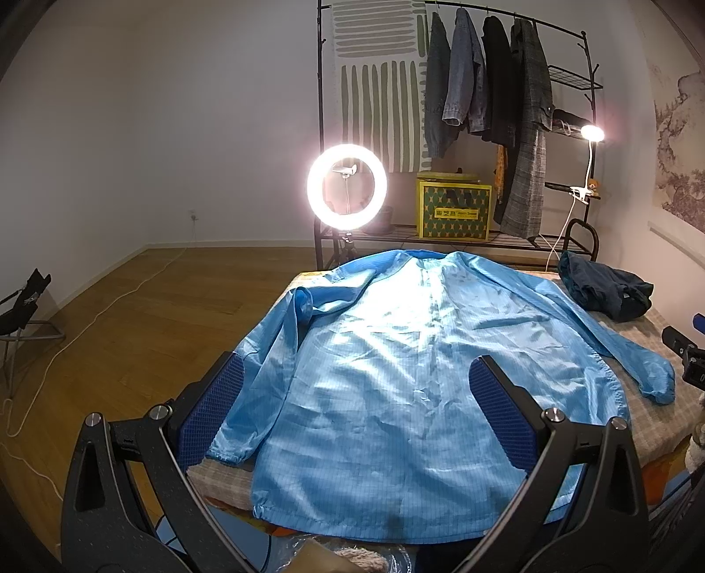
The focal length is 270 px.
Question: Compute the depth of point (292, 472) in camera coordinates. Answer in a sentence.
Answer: The camera is 27.8 cm from point (292, 472).

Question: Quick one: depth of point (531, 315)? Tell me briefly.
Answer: 51.4 cm, roughly.

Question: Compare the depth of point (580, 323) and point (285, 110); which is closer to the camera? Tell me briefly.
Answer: Point (580, 323).

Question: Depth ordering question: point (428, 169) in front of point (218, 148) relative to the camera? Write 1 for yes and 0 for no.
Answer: 1

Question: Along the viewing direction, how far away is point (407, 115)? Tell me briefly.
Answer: Maybe 105.7 cm.

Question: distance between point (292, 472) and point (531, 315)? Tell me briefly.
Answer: Best guess: 56.1 cm.

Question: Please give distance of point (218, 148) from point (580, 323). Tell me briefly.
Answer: About 225.4 cm apart.

